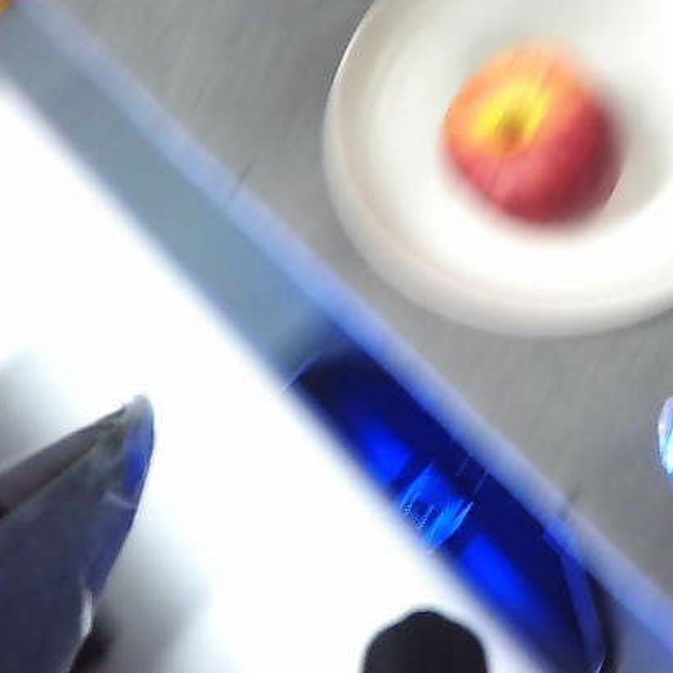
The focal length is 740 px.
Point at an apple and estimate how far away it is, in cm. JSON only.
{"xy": [526, 123], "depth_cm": 26.8}
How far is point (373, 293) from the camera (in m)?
0.337
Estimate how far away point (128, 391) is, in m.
0.351
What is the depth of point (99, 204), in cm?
38.3
